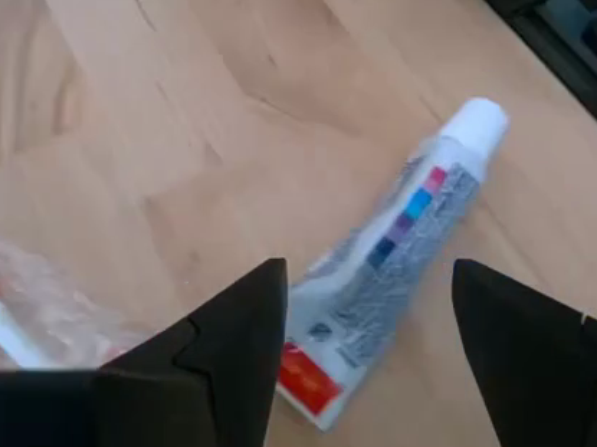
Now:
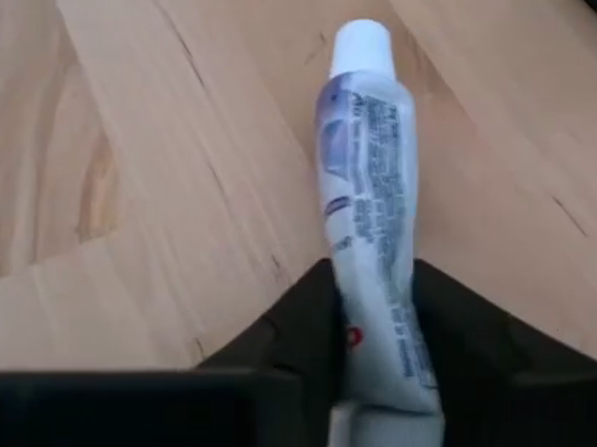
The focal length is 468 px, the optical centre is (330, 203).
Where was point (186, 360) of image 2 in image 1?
[140, 214]
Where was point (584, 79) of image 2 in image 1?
[446, 18]
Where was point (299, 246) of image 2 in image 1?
[227, 135]
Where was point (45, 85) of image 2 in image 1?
[22, 27]
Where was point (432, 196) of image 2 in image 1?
[328, 99]
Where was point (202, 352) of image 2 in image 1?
[152, 209]
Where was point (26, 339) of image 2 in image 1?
[14, 205]
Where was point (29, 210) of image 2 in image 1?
[13, 116]
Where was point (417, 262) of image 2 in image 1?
on the gripper
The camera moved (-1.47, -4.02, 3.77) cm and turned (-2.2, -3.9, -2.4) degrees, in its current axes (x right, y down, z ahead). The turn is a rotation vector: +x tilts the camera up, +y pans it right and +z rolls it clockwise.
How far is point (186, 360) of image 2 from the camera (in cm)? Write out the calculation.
In image 1: (140, 214)
Lens distortion: small
Without the rotation = (140, 214) rotated by (2.2, 3.9, 2.4) degrees = (176, 189)
Disparity in y = 189 - 360 = -171 px
Pixels from centre = 189 - 203 = -14 px
Depth = (focal length * move down - pixels from centre * move ahead) / disparity = (468 * (-4.02) - (-14) * 3.77) / (-171) = (-1881.36 - (-52.78)) / (-171) = -1828.58 / (-171) = 10.7 cm
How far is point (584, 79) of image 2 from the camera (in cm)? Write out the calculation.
In image 1: (446, 18)
Lens distortion: small
Without the rotation = (446, 18) rotated by (2.2, 3.9, 2.4) degrees = (491, -1)
Disparity in x = 491 - 584 = -93 px
Pixels from centre = 491 - 330 = 161 px
Depth = (focal length * move right - pixels from centre * move ahead) / disparity = (468 * (-1.47) - 161 * 3.77) / (-93) = (-687.96 - 606.97) / (-93) = -1294.93 / (-93) = 13.9 cm
